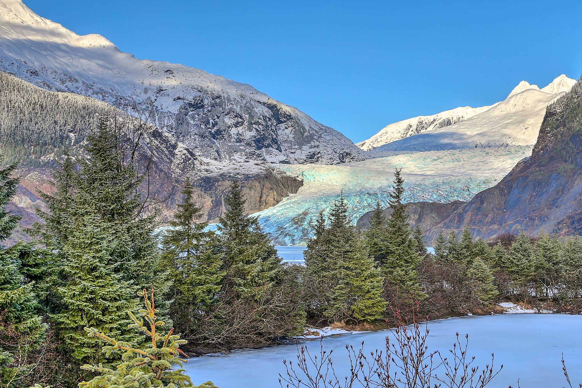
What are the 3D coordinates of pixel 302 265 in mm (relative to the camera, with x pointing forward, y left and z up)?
(36134, -964, -5221)

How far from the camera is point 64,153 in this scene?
70.8ft

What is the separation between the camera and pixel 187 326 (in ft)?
77.8

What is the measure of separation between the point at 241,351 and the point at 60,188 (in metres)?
11.2

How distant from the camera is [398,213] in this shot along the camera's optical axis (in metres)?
37.4

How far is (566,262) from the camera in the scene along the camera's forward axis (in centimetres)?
4616

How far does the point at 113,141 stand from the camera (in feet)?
72.1

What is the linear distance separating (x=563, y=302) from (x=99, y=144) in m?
44.4

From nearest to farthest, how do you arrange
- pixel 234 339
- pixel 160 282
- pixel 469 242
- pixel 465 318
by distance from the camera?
pixel 160 282
pixel 234 339
pixel 465 318
pixel 469 242

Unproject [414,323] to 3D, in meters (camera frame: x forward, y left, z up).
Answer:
(7.02, -1.78, -1.86)

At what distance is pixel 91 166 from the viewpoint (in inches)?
799

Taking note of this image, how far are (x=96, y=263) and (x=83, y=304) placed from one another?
116cm

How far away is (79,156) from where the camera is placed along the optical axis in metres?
23.0

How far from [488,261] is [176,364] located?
160 ft

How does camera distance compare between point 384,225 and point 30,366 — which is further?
point 384,225

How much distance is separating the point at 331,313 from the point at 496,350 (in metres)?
11.9

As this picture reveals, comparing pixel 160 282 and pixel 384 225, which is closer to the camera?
pixel 160 282

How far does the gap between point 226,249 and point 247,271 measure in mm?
1628

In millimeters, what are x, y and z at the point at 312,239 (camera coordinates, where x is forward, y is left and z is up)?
(39253, -1774, -3615)

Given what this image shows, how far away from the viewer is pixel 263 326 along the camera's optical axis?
25.7 metres

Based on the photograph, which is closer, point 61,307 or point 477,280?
point 61,307

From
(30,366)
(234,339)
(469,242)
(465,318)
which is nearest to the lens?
(30,366)

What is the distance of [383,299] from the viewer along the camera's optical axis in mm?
32429
